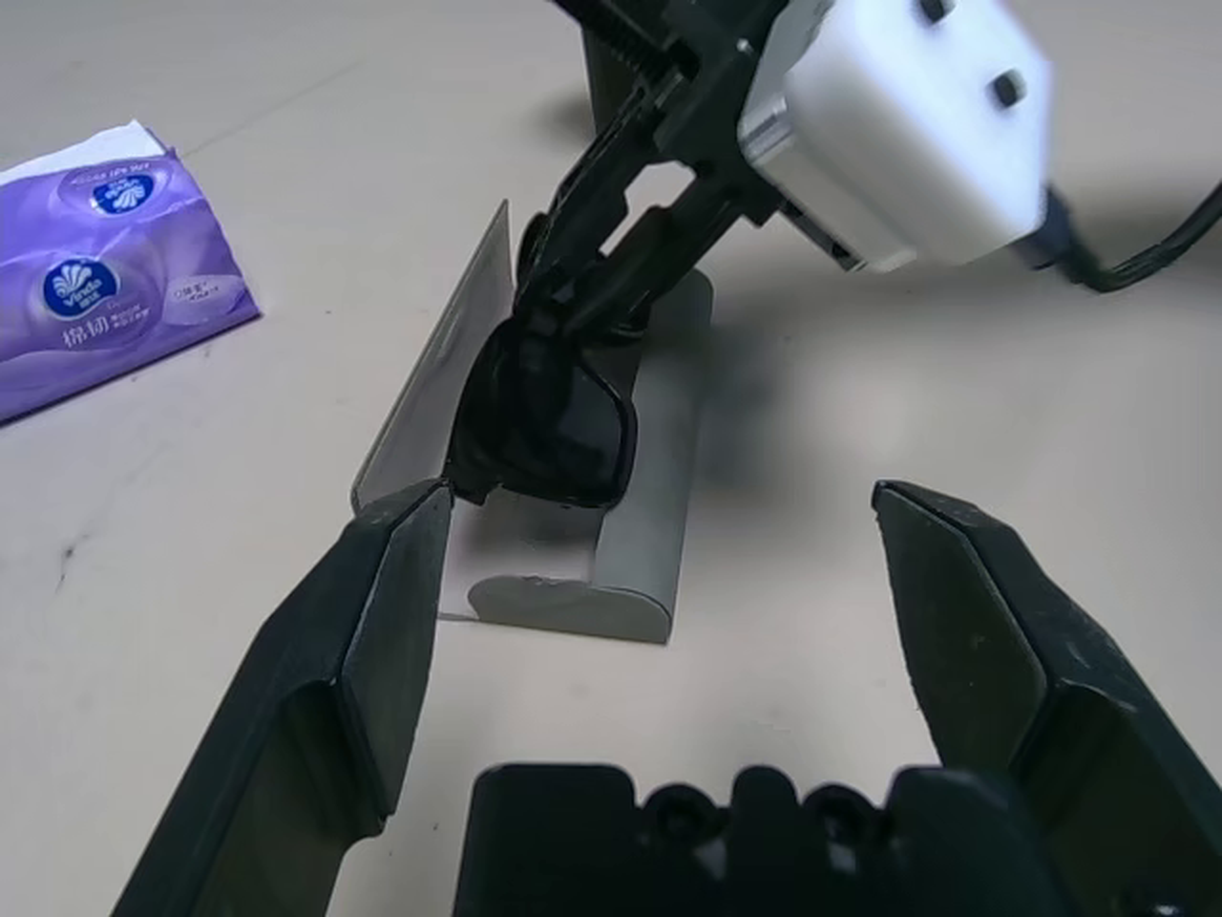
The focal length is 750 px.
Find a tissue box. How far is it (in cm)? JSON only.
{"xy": [121, 276], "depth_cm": 29.2}
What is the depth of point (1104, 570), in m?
0.212
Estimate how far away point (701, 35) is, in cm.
16.6
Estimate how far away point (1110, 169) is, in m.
0.372
